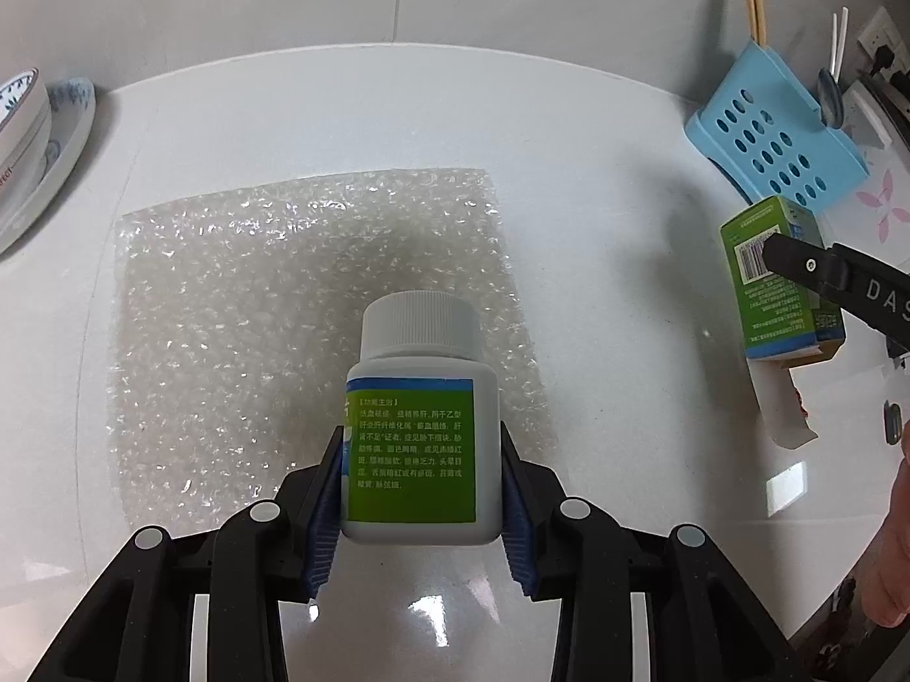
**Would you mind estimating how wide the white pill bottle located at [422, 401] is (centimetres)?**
3.8

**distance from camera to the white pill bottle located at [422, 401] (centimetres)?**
9.6

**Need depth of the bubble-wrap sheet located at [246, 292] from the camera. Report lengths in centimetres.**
19.0

